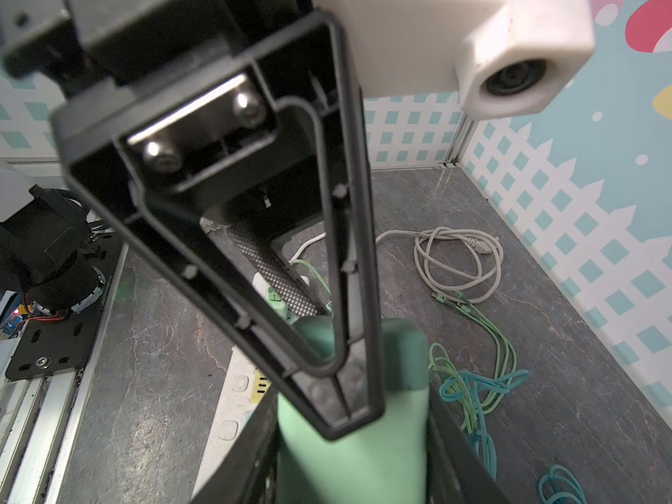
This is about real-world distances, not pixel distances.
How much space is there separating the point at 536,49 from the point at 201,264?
10.2 centimetres

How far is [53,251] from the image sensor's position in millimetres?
300

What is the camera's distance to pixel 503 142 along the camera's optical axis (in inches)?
24.45

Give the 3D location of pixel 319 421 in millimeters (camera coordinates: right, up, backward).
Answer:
(-3, -34, -63)

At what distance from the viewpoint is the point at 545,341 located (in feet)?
1.394

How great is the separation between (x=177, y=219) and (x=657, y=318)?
61.9 cm

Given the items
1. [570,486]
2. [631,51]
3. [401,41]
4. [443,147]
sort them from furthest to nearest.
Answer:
1. [443,147]
2. [631,51]
3. [570,486]
4. [401,41]

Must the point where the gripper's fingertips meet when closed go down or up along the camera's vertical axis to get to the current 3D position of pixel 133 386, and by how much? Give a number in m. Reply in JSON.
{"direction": "down", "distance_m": 0.097}

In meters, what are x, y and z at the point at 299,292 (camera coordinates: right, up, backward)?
(-0.015, -0.015, -0.116)

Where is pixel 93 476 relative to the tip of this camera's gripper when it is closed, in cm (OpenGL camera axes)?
(-23.7, -15.5, -19.7)

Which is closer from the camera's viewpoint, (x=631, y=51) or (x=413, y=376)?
(x=413, y=376)

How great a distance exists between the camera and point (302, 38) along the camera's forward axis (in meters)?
0.055

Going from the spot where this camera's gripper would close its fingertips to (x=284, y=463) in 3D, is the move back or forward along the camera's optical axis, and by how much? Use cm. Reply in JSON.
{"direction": "back", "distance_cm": 1.7}

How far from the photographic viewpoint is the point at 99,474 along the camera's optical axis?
0.295 metres

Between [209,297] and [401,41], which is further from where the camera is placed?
[401,41]

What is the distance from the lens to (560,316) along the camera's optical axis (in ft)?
1.491

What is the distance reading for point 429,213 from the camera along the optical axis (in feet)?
1.910

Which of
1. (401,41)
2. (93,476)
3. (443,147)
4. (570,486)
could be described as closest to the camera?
(401,41)

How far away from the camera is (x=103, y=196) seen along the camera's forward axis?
0.060 metres

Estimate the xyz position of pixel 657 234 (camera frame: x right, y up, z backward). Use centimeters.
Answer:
(47.0, 2.4, -38.4)

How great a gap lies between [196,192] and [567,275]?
654 mm

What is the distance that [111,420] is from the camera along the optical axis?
0.322 meters

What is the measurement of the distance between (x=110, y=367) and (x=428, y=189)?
0.614 metres

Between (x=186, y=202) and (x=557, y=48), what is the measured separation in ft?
0.347

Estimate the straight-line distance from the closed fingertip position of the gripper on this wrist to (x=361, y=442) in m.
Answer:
0.021

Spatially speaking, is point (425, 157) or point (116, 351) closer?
point (116, 351)

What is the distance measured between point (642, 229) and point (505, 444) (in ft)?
1.198
